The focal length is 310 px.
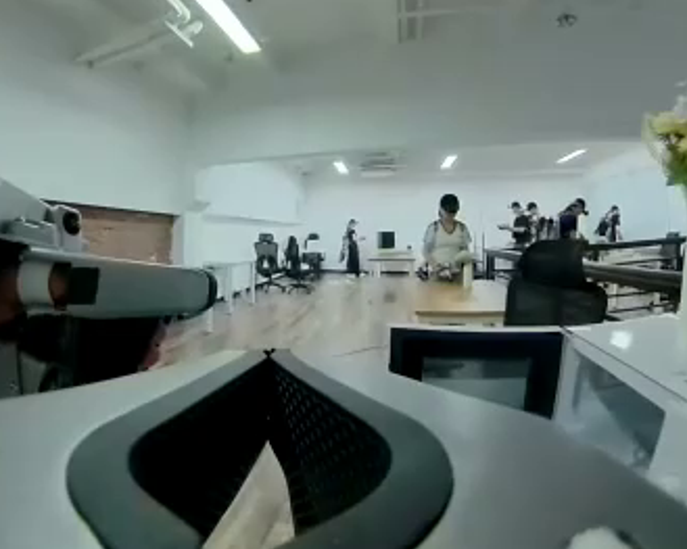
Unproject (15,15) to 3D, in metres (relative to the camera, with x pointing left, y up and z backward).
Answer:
(2.573, 1.971, -1.111)

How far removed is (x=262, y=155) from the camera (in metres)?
3.569

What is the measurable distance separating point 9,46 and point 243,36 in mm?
2046

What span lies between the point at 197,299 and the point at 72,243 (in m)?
0.124

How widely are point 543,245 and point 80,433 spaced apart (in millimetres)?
1474

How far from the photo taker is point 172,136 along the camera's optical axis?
3.307 m

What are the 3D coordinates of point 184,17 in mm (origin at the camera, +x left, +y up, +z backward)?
(1074, 1806, -1580)

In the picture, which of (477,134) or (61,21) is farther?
(477,134)

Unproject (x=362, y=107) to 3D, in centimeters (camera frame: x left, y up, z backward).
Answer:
(-27.1, 186.1, -328.8)

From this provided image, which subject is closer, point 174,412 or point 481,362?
point 174,412

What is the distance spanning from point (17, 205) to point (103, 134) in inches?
132.99

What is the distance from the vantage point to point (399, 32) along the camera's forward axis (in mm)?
2853

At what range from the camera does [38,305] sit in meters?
0.132

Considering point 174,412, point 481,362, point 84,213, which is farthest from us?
point 84,213

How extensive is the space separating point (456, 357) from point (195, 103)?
431.0 cm

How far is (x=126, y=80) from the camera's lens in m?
2.424

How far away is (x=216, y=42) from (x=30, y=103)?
6.393 feet

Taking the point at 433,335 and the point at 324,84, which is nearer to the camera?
the point at 433,335

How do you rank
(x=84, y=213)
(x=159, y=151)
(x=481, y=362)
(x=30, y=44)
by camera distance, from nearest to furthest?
(x=481, y=362), (x=30, y=44), (x=84, y=213), (x=159, y=151)

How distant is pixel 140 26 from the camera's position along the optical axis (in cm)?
160.1

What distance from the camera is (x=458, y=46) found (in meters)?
2.942

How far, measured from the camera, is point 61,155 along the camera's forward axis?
199.5 cm

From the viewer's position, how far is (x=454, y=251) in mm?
2718
